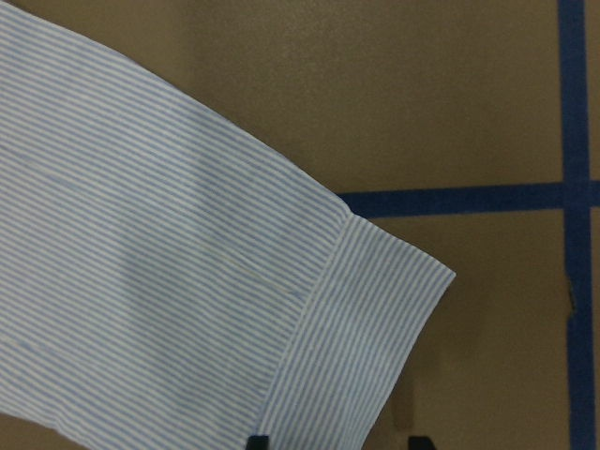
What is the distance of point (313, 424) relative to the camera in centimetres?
15.7

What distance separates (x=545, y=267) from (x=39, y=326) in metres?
0.194

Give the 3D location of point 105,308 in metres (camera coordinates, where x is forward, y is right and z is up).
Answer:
(0.168, -0.076, -0.033)

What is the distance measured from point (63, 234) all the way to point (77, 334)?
0.039 m

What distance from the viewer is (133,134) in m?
0.165

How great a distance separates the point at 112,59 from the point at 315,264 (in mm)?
110

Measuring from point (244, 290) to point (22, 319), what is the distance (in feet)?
0.286

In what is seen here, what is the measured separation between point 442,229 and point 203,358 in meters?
0.103

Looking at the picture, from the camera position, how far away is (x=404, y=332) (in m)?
0.164

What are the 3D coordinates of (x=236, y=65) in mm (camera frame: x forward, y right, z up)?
(164, -24, 60)

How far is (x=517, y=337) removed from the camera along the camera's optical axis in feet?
0.537

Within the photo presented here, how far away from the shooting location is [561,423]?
0.538ft

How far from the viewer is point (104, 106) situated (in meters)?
0.165

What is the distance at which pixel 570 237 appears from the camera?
162 mm

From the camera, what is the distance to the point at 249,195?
16.4cm

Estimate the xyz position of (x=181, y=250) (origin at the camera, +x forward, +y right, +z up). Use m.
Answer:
(0.166, -0.046, -0.010)

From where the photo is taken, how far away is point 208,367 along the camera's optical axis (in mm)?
166

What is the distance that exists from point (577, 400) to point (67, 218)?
207 millimetres
